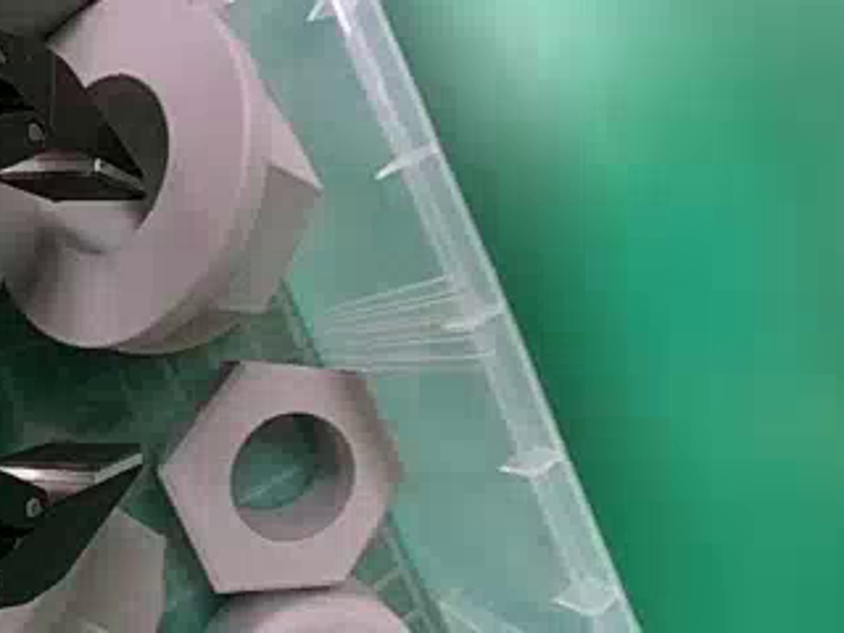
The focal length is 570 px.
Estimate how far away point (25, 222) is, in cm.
17.6
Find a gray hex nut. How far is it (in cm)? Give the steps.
Pixel: (291, 547)
Edges: (234, 370), (336, 584)
Apparent size = √((336 − 234)² + (584 − 370)²) = 237 px
Actual size ≈ 9.4 cm
Distance from the camera = focal length × actual size ÷ apparent size = 570 × 9.4 ÷ 237 = 22.6 cm
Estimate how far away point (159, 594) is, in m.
0.196
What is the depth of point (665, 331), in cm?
38.8
